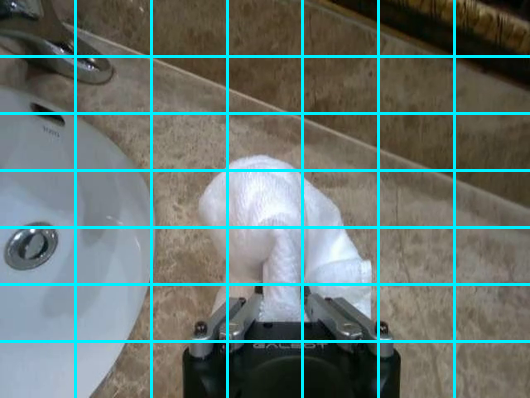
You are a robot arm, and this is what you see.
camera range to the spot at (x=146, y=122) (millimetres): 358
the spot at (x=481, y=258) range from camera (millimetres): 359
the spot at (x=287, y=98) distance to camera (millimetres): 407
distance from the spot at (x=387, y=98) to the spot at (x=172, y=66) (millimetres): 320
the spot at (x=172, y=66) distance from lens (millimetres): 416
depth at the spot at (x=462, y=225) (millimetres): 383
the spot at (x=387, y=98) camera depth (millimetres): 377
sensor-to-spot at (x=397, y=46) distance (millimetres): 339
